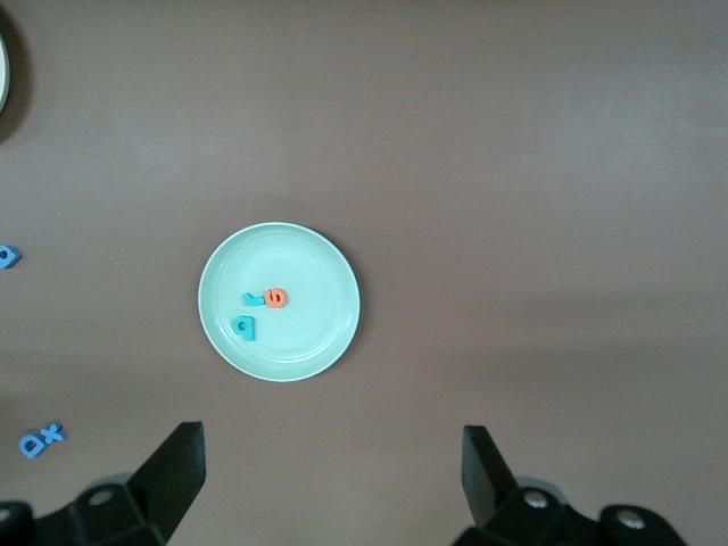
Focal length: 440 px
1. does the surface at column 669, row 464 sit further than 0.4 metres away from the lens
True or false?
true
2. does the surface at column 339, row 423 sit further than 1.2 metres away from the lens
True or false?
false
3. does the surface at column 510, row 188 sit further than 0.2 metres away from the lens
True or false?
true
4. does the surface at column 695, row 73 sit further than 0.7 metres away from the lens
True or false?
false
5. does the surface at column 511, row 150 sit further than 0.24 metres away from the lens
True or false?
true
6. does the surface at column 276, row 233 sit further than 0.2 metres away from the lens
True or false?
true
